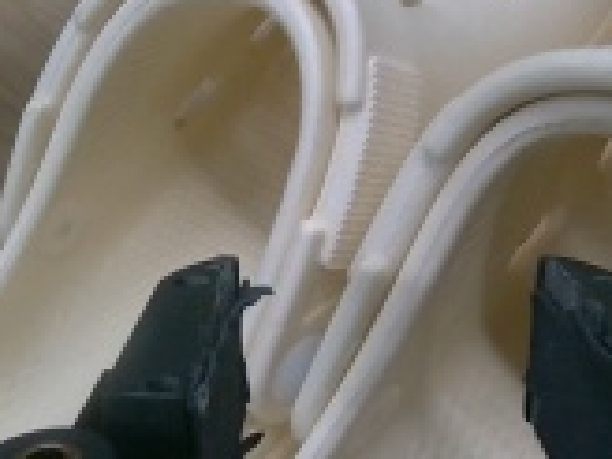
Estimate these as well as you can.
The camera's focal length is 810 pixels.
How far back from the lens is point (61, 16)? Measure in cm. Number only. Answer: 34.5
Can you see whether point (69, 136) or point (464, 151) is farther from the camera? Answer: point (69, 136)
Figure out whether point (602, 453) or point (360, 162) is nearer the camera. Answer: point (602, 453)
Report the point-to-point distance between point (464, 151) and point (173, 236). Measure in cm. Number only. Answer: 11.6
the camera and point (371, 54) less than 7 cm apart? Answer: No
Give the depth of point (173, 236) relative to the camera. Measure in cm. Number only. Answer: 22.6
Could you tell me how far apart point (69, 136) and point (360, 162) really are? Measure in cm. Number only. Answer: 8.0
